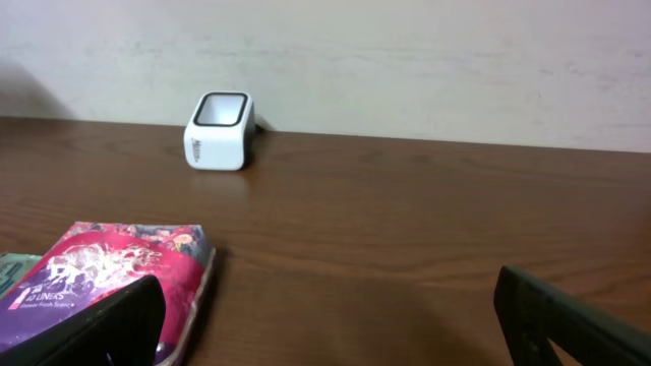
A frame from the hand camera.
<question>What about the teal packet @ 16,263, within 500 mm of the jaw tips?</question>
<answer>Yes.</answer>
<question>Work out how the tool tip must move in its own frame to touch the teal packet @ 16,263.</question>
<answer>263 mm to the left, then 110 mm down, then 152 mm forward.</answer>
